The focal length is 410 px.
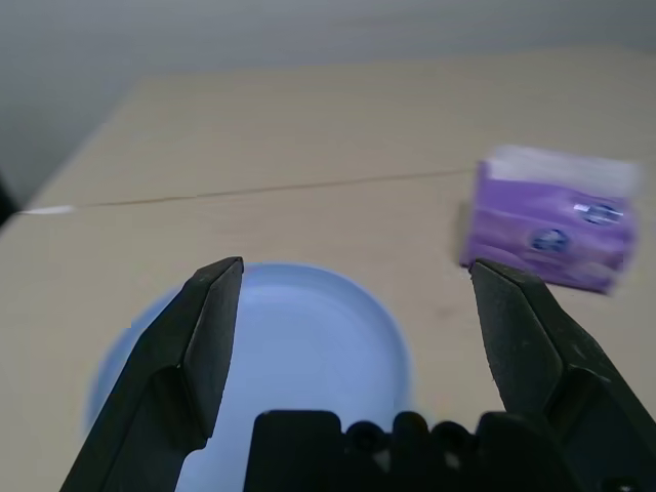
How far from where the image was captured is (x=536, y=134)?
0.561 metres

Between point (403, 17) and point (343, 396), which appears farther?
point (403, 17)

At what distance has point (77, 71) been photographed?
893 mm

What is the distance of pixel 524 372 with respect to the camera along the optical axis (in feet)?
0.283

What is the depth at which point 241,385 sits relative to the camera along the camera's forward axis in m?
0.255

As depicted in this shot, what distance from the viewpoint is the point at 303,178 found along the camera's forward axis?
0.487 metres

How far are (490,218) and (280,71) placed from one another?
712 millimetres

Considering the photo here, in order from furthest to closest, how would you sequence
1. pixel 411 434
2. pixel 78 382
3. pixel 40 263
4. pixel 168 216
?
pixel 168 216 → pixel 40 263 → pixel 78 382 → pixel 411 434

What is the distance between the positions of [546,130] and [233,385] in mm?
549

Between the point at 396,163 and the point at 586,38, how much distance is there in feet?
2.683

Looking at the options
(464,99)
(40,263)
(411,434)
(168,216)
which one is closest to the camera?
(411,434)

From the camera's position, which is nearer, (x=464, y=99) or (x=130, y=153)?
(x=130, y=153)

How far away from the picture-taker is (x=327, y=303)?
0.293 meters

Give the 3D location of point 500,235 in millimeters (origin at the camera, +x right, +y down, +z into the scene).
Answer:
(136, -10, 317)

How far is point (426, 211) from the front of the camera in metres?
0.421

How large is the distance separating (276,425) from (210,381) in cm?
3.6

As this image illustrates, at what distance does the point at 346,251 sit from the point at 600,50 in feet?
3.058

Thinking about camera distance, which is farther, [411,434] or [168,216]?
[168,216]

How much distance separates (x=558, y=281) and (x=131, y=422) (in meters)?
0.338

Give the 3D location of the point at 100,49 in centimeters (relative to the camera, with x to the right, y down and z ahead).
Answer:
(-49.6, -43.4, 87.3)

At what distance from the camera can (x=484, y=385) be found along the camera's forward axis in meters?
0.260

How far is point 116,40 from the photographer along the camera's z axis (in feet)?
2.840

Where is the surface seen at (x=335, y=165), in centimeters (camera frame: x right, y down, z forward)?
(1.0, -10.4, 51.2)
